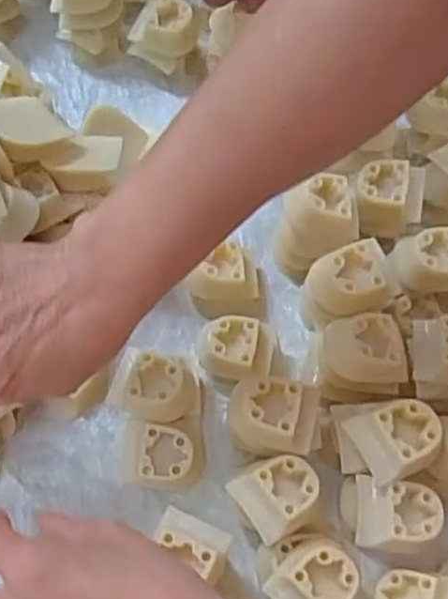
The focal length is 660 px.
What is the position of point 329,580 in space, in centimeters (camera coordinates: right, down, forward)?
(5.3, 14.4, 33.5)

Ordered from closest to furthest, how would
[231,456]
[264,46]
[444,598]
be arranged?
[264,46], [444,598], [231,456]

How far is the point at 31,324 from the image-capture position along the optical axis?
0.982ft

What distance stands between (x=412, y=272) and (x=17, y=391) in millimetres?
244

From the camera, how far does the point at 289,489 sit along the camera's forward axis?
0.351 metres

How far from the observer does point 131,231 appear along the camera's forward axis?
0.966 feet

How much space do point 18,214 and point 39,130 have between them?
0.193 ft

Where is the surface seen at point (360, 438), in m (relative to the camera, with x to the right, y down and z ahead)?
(0.071, 0.076, 0.361)

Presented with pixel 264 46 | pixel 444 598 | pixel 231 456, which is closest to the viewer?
pixel 264 46

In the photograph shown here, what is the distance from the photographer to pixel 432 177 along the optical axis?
481mm

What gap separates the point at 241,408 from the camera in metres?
0.351

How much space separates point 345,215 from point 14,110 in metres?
0.203

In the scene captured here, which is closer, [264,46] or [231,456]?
[264,46]

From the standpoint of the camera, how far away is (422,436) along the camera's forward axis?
0.355 m

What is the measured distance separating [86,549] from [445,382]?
23.0 cm

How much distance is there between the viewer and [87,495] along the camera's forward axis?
37.3 centimetres

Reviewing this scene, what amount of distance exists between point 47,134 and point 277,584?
0.279m

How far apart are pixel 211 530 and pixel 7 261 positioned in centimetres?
17.2

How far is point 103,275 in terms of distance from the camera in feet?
0.979

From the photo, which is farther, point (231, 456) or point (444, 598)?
point (231, 456)

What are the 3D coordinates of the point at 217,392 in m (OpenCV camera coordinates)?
(-0.005, 0.060, 0.417)

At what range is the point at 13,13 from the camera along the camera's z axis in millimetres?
524
